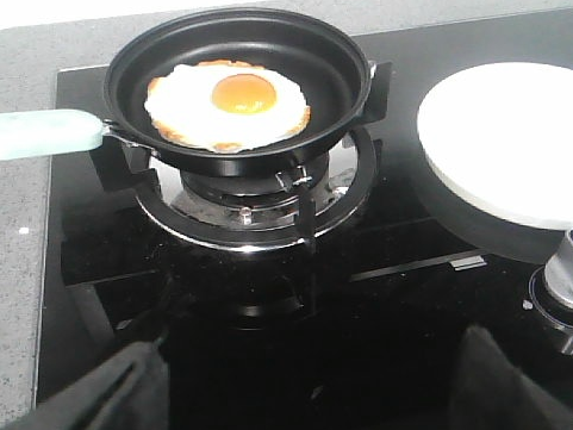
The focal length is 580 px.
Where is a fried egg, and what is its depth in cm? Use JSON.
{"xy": [220, 106], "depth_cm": 36.5}
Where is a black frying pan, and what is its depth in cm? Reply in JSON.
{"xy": [294, 44], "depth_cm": 41.7}
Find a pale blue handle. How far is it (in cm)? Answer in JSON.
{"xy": [45, 132], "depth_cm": 28.9}
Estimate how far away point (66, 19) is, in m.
0.596
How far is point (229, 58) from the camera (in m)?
0.419
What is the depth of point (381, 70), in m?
0.419
